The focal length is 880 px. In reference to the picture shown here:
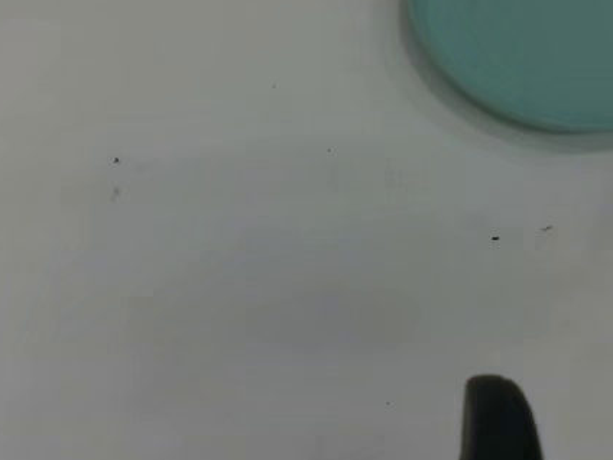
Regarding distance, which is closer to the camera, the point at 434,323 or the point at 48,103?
the point at 434,323

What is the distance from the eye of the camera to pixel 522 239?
463mm

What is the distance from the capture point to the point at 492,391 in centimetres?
11.7

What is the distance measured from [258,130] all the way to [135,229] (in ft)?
0.29

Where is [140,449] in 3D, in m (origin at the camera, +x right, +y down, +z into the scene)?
(-0.078, 0.104, 0.423)

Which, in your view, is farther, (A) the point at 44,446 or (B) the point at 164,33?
(B) the point at 164,33

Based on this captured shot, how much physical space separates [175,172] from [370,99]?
0.12 m

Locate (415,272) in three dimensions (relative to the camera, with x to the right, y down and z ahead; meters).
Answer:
(0.057, 0.022, 0.457)

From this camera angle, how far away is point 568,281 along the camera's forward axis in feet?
1.48

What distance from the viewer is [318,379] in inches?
17.10

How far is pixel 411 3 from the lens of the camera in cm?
51.4

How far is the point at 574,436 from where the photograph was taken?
0.42m

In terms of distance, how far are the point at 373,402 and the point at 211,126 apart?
0.596 feet

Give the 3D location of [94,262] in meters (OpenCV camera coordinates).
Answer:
(-0.110, 0.017, 0.467)

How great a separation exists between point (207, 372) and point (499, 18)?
0.27 m

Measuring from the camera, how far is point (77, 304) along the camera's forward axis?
457mm

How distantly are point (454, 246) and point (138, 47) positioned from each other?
0.22 meters

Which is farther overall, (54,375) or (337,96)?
(337,96)

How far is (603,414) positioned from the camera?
1.383 feet

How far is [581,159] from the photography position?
1.586 feet

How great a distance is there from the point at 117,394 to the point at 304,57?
0.721ft
